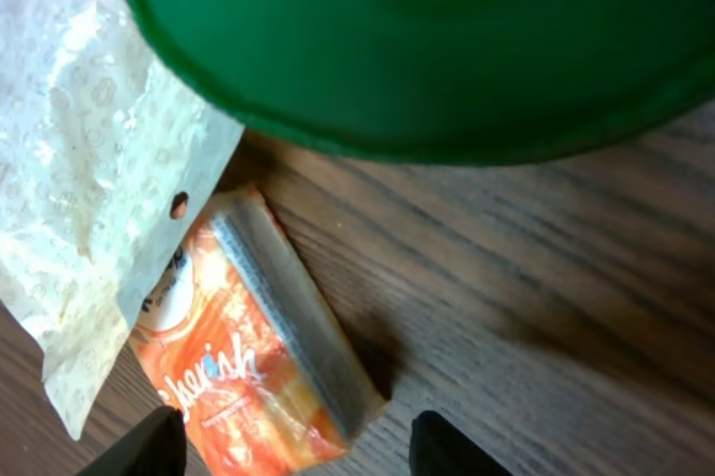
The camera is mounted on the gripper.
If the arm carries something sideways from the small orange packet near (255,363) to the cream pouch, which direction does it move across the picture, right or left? Left
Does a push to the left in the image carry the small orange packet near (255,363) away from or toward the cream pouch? Toward
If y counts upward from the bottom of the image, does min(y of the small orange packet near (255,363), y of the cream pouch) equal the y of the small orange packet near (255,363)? Yes
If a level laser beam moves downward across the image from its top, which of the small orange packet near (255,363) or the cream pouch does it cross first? The cream pouch
